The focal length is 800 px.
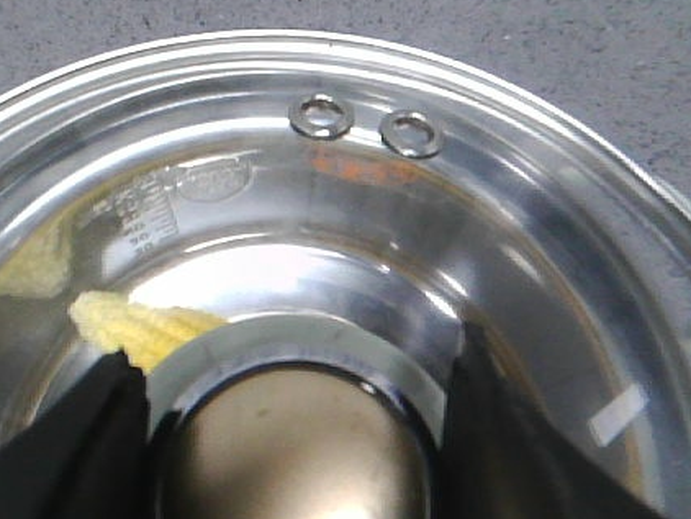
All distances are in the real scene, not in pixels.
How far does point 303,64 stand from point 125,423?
0.108 meters

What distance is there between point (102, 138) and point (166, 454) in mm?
97

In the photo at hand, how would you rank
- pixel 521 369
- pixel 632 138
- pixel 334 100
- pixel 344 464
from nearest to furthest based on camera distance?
pixel 344 464, pixel 334 100, pixel 521 369, pixel 632 138

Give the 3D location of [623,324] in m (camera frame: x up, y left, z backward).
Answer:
(-0.015, -0.065, -0.193)

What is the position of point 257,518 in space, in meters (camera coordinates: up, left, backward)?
(-0.035, 0.012, -0.108)

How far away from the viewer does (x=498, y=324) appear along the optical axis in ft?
0.706

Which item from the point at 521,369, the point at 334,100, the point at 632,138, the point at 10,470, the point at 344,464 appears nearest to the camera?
the point at 10,470

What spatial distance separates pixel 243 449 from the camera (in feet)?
0.367

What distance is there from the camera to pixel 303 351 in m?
0.119

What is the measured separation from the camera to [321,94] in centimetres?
19.1

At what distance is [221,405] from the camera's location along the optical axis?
11.4 centimetres

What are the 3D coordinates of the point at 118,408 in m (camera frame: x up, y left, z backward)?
(-0.019, 0.029, -0.103)

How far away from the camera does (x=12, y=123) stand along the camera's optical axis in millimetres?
173

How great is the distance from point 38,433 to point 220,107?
115 millimetres

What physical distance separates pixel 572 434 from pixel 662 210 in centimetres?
6.1

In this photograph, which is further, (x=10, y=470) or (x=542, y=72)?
(x=542, y=72)

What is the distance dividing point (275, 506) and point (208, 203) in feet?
0.374

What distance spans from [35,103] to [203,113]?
0.125ft

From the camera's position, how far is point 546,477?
89 mm

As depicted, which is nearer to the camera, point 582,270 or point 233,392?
point 233,392

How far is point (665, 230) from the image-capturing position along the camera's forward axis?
0.183 metres

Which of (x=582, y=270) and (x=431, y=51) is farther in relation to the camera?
(x=431, y=51)

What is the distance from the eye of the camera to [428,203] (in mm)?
206
